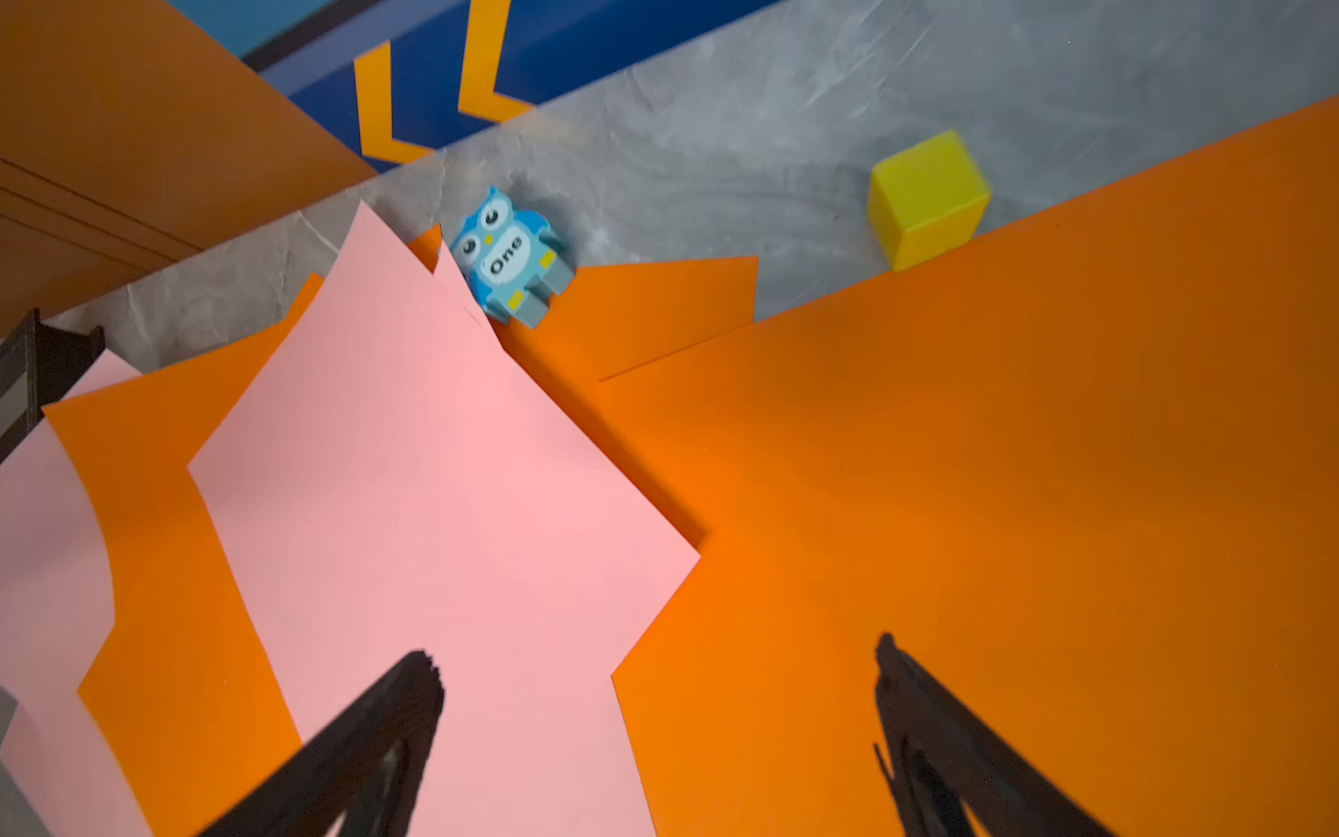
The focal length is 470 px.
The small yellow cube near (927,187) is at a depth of 6.8 inches.
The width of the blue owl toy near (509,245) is 2.6 inches.
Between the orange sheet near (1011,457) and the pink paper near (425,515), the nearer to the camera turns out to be the orange sheet.
